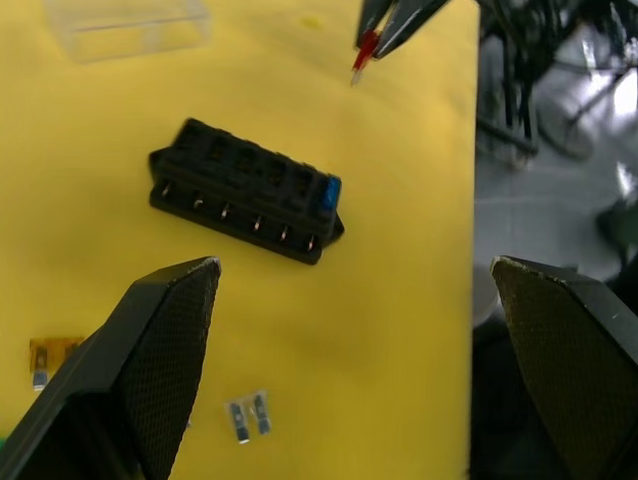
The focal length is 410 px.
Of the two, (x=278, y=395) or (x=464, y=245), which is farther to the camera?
(x=464, y=245)

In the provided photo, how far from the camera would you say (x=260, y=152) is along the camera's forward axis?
0.202m

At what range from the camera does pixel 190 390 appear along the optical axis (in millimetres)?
79

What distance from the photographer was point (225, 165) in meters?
0.195

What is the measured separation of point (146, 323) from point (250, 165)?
146 millimetres

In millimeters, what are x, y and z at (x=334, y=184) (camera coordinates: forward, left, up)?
(211, -7, 30)

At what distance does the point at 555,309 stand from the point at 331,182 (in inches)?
5.80

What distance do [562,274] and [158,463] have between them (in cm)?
8.5

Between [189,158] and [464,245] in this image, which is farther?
[464,245]

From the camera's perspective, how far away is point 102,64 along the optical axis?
0.229 meters

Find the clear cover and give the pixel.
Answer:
(128, 17)

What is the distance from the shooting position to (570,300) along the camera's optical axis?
0.238ft

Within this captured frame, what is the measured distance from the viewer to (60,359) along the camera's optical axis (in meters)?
0.152

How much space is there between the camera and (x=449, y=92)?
361 millimetres

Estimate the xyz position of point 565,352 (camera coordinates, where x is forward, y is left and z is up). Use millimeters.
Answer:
(74, -46, -21)

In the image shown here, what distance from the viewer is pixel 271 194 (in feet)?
0.640
